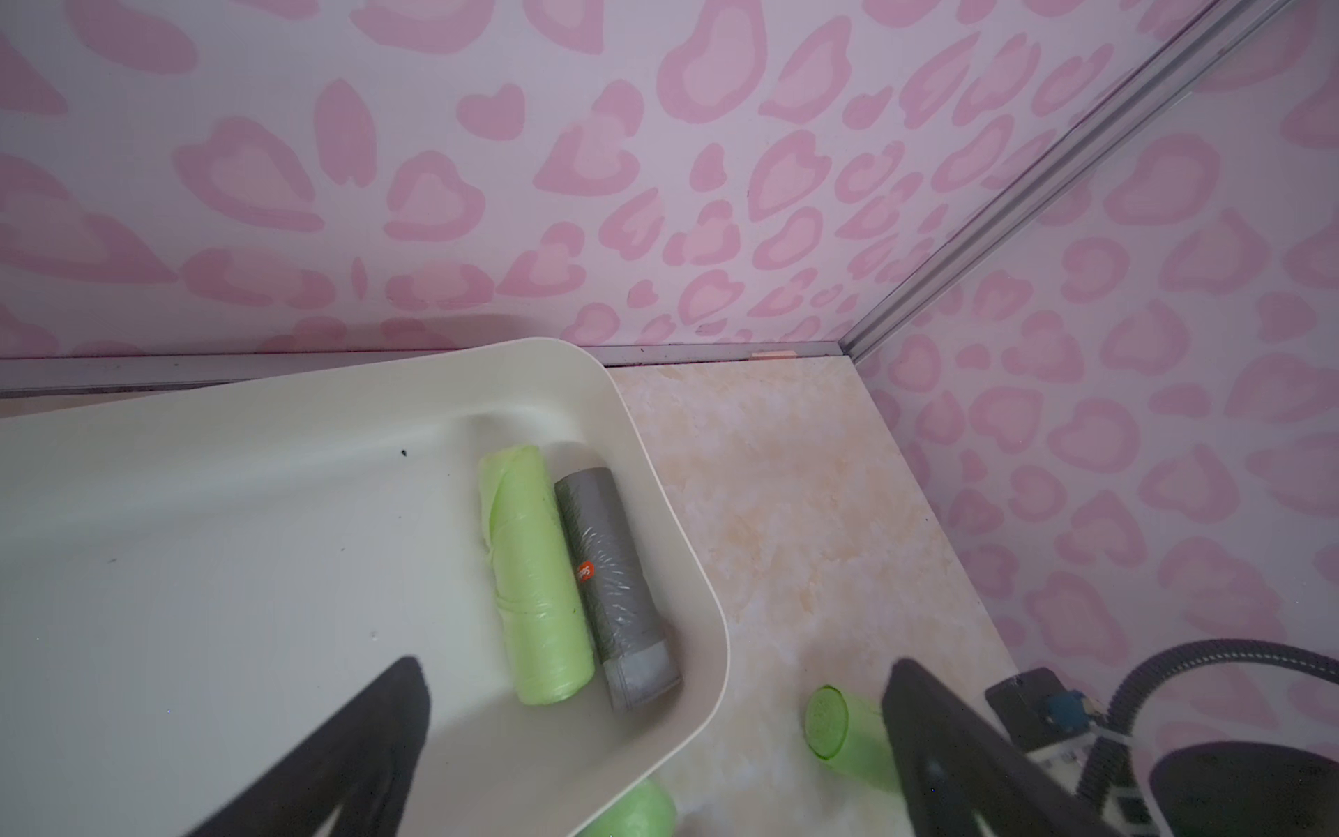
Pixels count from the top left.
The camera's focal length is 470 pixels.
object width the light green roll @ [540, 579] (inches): 1.8
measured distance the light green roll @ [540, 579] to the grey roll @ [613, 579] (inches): 2.0
